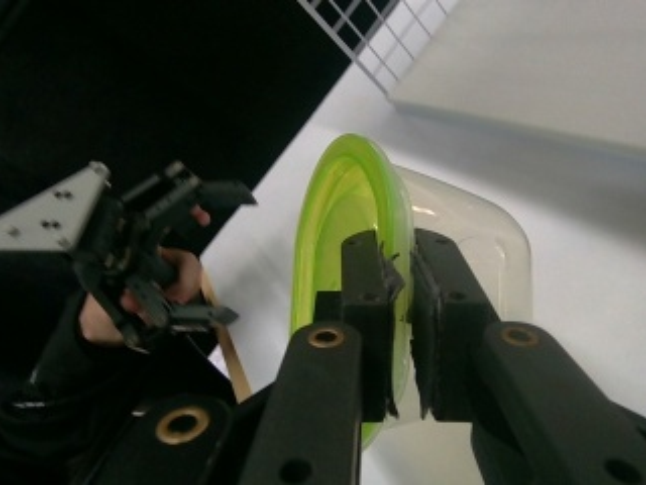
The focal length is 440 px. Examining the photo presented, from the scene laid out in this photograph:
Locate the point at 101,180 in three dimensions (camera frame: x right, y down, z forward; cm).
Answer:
(-15.3, -4.3, 31.7)

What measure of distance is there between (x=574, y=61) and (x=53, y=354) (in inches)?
19.48

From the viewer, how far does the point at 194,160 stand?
1200 mm

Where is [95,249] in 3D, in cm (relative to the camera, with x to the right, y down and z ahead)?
(-15.6, 0.5, 31.5)

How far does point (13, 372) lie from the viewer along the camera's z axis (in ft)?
3.979

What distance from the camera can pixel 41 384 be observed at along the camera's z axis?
449mm

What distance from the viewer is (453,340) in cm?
7.8

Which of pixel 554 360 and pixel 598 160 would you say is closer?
pixel 554 360

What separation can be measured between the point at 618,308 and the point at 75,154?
3.885 feet

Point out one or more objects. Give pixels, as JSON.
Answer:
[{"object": "lidded tub", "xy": [334, 213]}]

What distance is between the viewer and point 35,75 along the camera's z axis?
1009 mm

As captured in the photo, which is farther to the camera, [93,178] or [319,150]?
[319,150]

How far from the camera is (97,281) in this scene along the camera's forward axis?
1.057 feet

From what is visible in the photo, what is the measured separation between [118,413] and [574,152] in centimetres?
49.3

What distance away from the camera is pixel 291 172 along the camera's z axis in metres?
0.492

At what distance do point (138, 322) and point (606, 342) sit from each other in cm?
29.8

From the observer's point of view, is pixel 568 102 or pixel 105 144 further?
pixel 105 144

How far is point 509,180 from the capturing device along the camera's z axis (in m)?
0.264
